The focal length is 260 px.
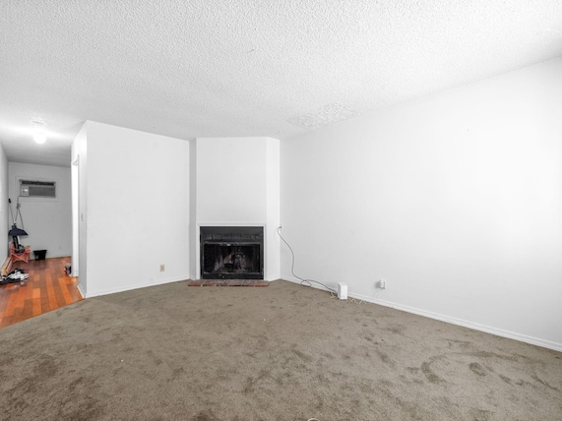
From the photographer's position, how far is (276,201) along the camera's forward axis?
179 inches

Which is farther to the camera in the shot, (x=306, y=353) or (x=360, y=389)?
(x=306, y=353)

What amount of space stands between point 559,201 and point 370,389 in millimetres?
2162

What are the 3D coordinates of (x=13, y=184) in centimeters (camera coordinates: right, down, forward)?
(-637, -62, 629)

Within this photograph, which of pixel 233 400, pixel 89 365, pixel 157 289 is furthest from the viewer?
pixel 157 289

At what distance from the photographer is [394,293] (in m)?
3.14

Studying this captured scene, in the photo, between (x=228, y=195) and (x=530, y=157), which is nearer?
(x=530, y=157)

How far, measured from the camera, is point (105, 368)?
1897 millimetres

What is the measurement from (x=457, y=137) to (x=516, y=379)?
211 cm

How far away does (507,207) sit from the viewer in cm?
240

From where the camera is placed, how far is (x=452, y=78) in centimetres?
250

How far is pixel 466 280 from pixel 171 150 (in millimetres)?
4403

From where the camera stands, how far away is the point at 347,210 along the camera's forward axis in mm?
3612

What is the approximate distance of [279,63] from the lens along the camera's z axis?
224 cm

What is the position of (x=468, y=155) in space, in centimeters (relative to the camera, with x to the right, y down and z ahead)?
(186, -54, 262)

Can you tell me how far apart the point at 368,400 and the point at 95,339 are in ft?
7.47

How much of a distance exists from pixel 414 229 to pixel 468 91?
58.3 inches

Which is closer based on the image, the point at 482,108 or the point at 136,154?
the point at 482,108

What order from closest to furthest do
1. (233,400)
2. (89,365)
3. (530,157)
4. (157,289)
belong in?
(233,400) < (89,365) < (530,157) < (157,289)

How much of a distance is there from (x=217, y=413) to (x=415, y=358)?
152cm

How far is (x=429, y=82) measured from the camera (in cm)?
257

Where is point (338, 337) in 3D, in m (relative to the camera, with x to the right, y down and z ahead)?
(0.51, 1.15, 2.38)

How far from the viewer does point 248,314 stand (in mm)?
2927
